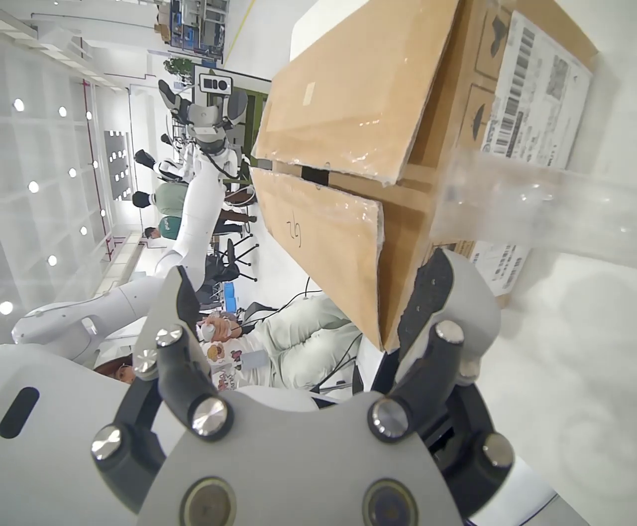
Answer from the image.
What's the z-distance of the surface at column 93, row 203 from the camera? 559 cm
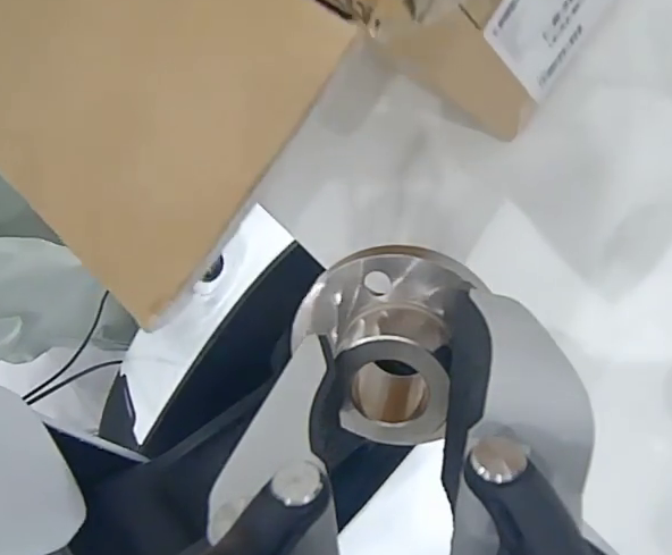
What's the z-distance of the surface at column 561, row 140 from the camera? 29 cm
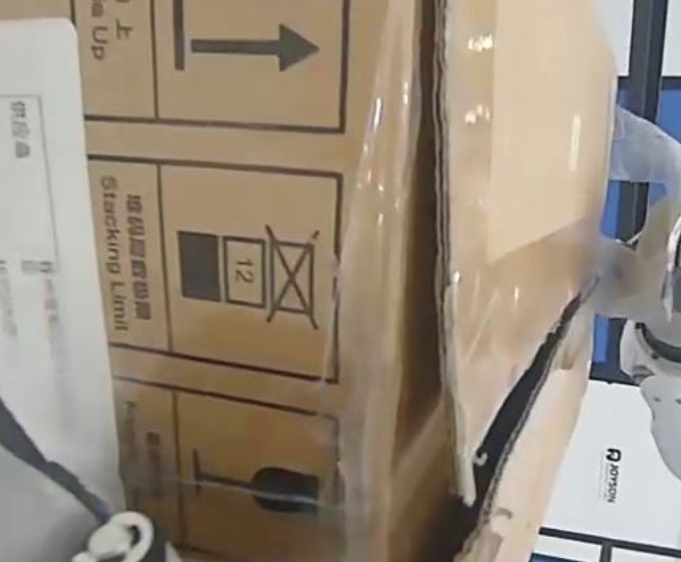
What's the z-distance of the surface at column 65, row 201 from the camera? 12 cm
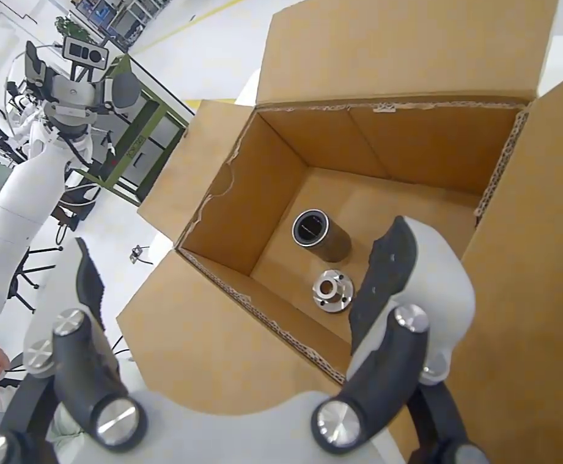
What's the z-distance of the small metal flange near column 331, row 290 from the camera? 40 cm
